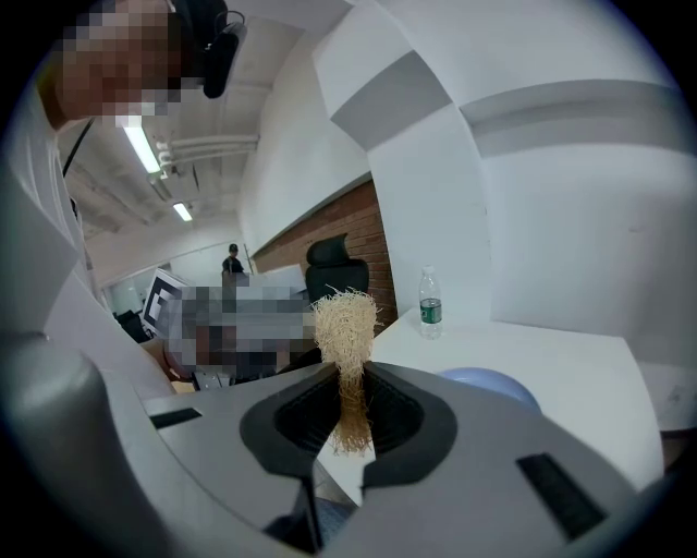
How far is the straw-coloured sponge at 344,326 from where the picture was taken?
9.9 centimetres

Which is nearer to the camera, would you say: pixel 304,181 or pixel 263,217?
pixel 304,181

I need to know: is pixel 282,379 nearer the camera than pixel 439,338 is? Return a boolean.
true

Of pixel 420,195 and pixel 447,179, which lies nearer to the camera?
pixel 447,179

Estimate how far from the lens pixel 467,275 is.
47.6 centimetres

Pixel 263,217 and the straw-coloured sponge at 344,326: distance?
274.7 centimetres

